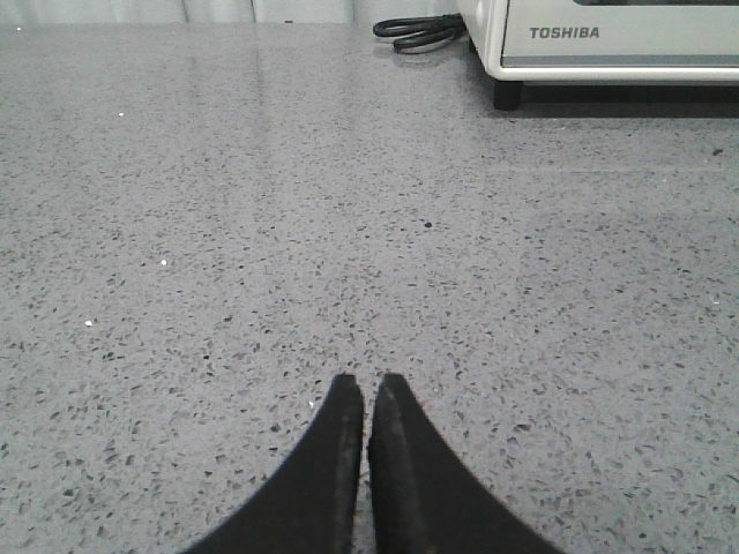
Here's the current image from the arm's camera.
1. is point x=351, y=360 closer than 28 cm to the camera
Yes or no?
yes
2. Is the speckled grey counter at x=290, y=231 further away from the camera than point x=30, y=312? Yes or no?
yes
3. Okay, how far behind point x=472, y=531 does point x=377, y=185 sit? Give it in centimeters.
It's 23.2 cm deeper.
4. So how far away from us is point x=529, y=450 in this picture? Give it in centimeters.
Estimated at 16.2 cm.
